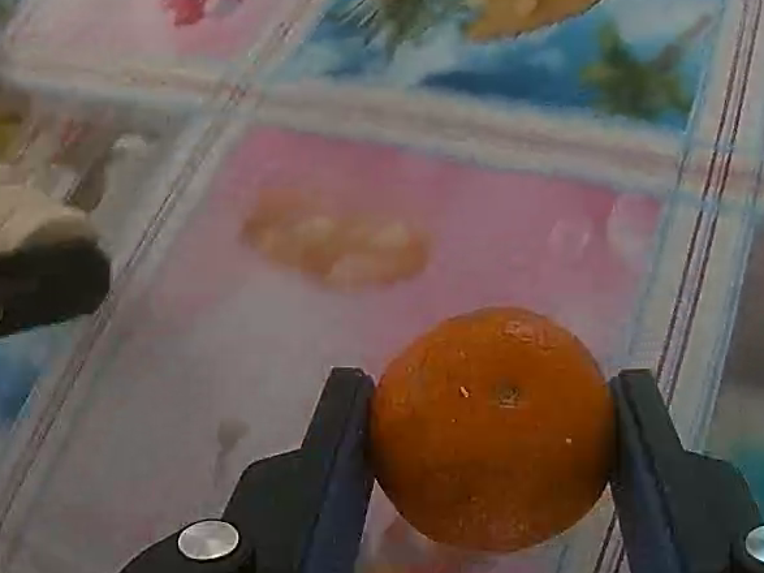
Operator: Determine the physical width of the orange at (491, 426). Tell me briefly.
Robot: About 33 mm.
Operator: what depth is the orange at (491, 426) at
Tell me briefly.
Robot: About 102 mm from the camera.
